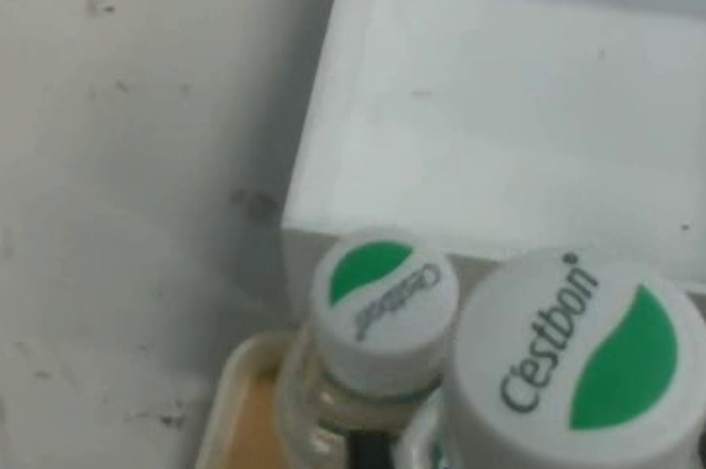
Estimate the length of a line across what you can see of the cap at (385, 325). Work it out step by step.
True span: about 3.6 cm
Edges: (385, 231), (385, 395)
Span in pixels = 395 - 231 = 164 px
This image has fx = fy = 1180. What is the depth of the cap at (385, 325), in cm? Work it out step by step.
Distance from the camera = focal length * true span / span in pixels = 1180 * 3.6 / 164 = 25.9 cm
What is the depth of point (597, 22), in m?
0.512
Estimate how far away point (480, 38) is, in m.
0.510
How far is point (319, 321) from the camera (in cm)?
24.9
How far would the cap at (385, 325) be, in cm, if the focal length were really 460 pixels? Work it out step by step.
Distance from the camera = focal length * true span / span in pixels = 460 * 3.6 / 164 = 10.1 cm
